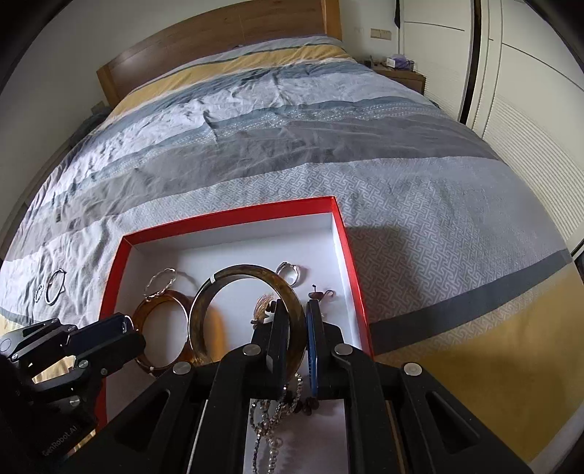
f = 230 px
Prompt: Do you see a striped bedspread anywhere? Yes or no?
Response: Yes.

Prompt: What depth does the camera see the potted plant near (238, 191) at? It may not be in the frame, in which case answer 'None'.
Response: None

